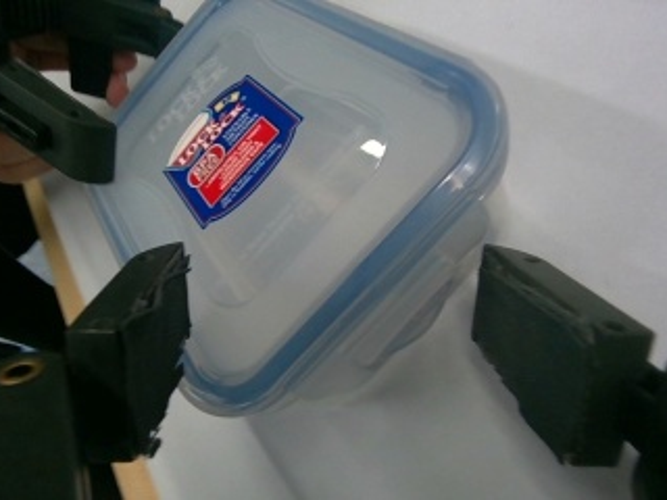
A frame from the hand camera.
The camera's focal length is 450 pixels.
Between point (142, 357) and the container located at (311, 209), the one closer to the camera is point (142, 357).
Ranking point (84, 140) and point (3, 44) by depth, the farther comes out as point (3, 44).
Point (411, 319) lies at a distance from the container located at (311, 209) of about 56 millimeters.
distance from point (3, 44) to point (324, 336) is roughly 168 millimeters
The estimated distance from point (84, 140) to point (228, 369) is 87 millimeters.
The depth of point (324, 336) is 77 millimeters.
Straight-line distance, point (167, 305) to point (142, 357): 12 millimeters.
